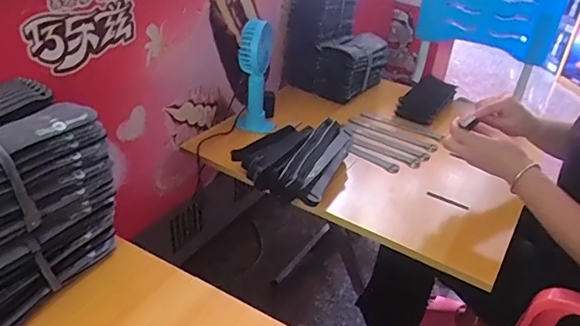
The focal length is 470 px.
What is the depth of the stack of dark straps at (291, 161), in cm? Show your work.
Opposite edges: (231, 152), (349, 152)
Actual size: about 20.9 cm
Size in pixels = 349 - 231 = 118 px
Distance = focal length * actual size / size in pixels = 470 * 20.9 / 118 = 83.2 cm
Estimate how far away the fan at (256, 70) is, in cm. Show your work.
Opposite edges: (256, 18), (255, 133)
Actual size: about 22.8 cm
Size in pixels = sqrt((256 - 255)^2 + (133 - 18)^2) = 115 px
Distance = focal length * actual size / size in pixels = 470 * 22.8 / 115 = 93.2 cm
